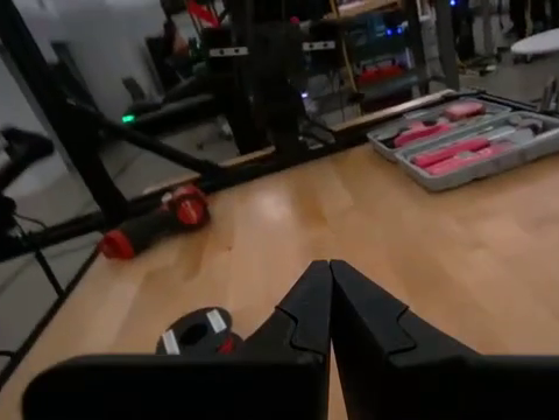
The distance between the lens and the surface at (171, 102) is 113.4 centimetres.
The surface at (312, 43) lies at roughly 51.9 centimetres from the camera.
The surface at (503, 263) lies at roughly 32.3 centimetres from the camera.
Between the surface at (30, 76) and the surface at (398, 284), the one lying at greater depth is the surface at (30, 76).
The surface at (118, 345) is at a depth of 39.8 centimetres.
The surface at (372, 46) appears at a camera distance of 316.2 centimetres.
